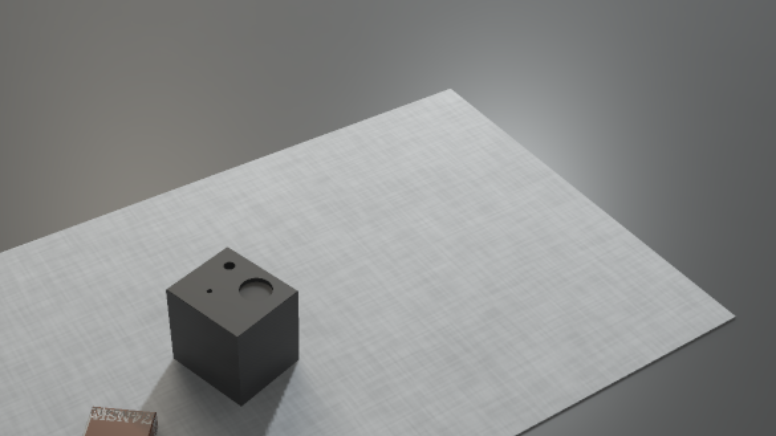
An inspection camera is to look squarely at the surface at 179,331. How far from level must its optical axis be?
~0°.
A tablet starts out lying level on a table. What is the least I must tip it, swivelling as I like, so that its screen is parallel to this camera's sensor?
~50°.
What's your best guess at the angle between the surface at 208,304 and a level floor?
~0°.
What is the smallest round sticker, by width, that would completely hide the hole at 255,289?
~27mm.
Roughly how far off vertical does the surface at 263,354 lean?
~0°.
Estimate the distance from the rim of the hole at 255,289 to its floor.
~4mm.
